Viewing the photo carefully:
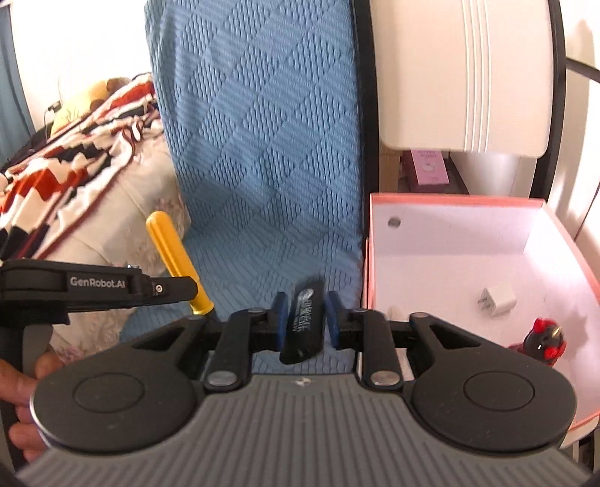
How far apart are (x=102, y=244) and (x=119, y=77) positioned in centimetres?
148.7

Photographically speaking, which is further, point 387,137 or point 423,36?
point 387,137

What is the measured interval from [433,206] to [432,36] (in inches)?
8.92

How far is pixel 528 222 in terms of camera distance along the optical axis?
0.339m

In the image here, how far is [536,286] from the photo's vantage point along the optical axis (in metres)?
0.329

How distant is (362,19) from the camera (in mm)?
247

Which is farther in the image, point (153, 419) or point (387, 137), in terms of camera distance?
point (387, 137)

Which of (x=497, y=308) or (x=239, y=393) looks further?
(x=497, y=308)

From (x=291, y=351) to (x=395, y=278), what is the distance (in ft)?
1.072

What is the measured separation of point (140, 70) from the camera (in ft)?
3.849

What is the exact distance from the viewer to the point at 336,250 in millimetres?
440

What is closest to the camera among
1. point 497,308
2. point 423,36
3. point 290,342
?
point 290,342

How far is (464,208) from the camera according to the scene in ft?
1.141

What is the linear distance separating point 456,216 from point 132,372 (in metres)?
0.406

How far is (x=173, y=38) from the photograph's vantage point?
28.7 cm

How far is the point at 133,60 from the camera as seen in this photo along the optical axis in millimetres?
1138

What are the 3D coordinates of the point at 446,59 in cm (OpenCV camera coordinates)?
(15.9, -20.0, 23.8)

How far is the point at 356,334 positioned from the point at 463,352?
3.8 centimetres

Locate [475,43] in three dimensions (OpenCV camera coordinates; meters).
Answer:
(0.194, -0.221, 0.215)

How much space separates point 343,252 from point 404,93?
0.256 meters

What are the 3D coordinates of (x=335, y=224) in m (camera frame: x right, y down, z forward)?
(0.046, -0.017, 0.428)

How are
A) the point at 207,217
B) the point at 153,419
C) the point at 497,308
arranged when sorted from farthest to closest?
the point at 207,217 → the point at 497,308 → the point at 153,419

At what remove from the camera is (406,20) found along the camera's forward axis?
22.1 cm
